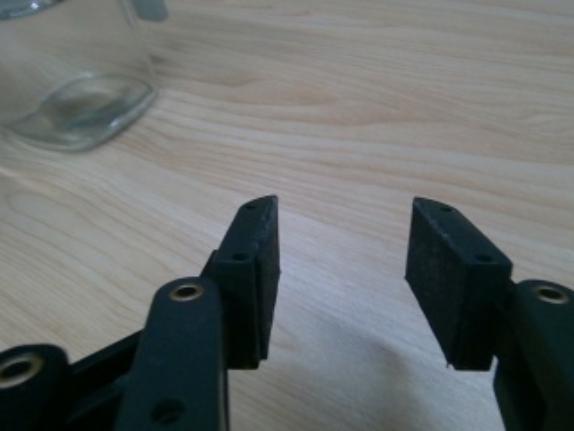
Question: Please tell me whether the surface at (4, 358) or the jar at (51, 81) is farther from the camera. Format: JSON
Answer: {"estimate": "jar at (51, 81)"}

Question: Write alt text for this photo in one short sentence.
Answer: A black two-fingered gripper reaches over a light wood-grain surface with a clear glass container nearby.

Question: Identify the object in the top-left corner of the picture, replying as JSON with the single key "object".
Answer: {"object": "clear glass container"}

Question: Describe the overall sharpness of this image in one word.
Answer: Soft

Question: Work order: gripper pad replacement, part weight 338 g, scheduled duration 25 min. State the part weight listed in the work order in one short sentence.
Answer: The listed part weight is 338 g.

